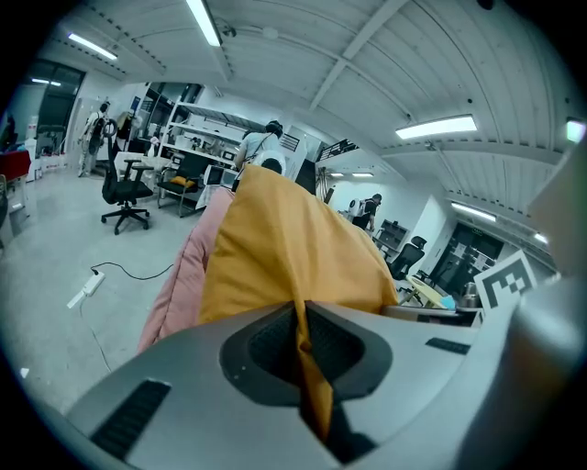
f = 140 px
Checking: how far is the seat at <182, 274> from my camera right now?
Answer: 34.3 cm
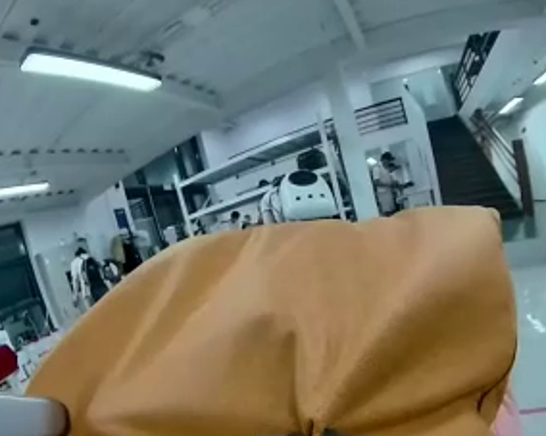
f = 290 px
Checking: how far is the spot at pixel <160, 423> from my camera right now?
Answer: 11.2 cm
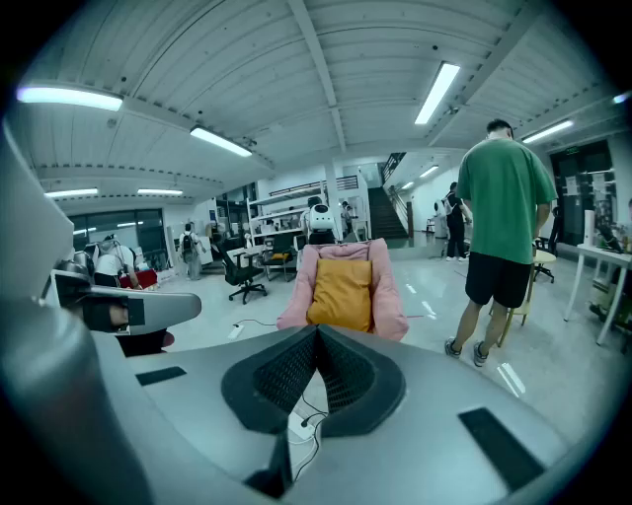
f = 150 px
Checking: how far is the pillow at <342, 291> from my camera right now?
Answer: 84.0 cm
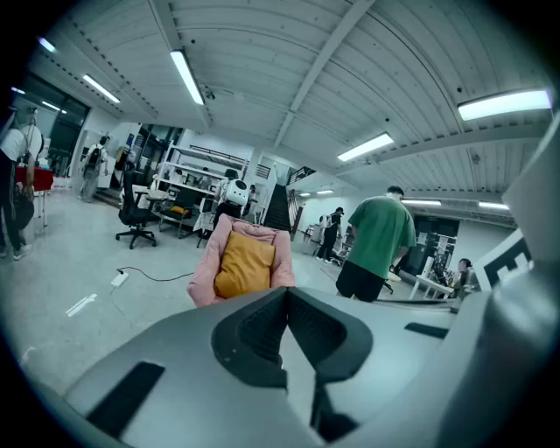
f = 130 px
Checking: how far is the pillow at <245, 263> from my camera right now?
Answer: 81.7 cm
